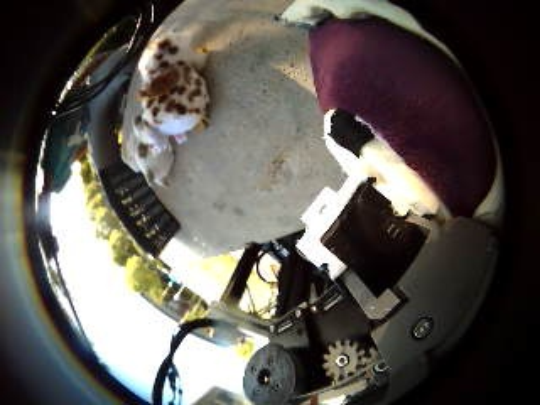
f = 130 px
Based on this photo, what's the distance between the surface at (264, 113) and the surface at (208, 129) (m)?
0.090 meters
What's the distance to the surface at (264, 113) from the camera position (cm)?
13.7 centimeters
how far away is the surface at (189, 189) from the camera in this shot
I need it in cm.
26.0 centimeters
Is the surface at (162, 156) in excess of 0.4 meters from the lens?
no
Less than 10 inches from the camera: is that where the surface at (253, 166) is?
yes
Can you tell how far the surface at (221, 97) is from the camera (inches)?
5.3 inches
